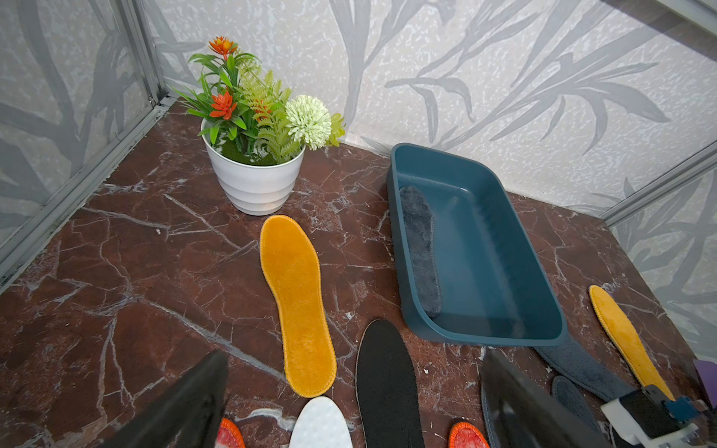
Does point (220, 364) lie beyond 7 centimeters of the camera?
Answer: Yes.
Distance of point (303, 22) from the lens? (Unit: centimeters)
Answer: 43.5
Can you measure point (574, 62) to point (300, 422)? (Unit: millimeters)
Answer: 697
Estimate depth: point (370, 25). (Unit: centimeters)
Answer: 43.6
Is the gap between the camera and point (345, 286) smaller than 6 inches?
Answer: No.
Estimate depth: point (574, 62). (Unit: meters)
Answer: 0.467
